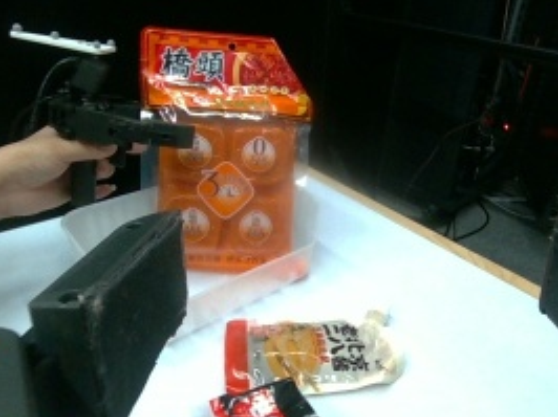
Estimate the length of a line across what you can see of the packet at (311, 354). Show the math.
Physical size ≈ 15.6 cm
Edges: (226, 360), (398, 349)
Size in the image = √((398 − 226)² + (360 − 349)²) = 172 px
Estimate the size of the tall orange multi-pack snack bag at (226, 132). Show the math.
Physical size ≈ 26.2 cm
Edges: (226, 34), (226, 271)
Size in the image = 271 − 34 = 237 px
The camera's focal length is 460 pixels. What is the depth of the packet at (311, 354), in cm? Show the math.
Depth = focal length × physical size ÷ size in the image = 460 × 15.6 ÷ 172 = 41.7 cm
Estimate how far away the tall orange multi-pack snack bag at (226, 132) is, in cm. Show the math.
Depth = focal length × physical size ÷ size in the image = 460 × 26.2 ÷ 237 = 50.9 cm
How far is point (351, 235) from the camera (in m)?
0.615
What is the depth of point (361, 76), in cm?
168.2
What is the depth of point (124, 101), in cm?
48.3
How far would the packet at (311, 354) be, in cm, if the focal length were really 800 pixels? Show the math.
Depth = focal length × physical size ÷ size in the image = 800 × 15.6 ÷ 172 = 72.6 cm
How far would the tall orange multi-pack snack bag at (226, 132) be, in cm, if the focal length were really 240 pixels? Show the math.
Depth = focal length × physical size ÷ size in the image = 240 × 26.2 ÷ 237 = 26.5 cm
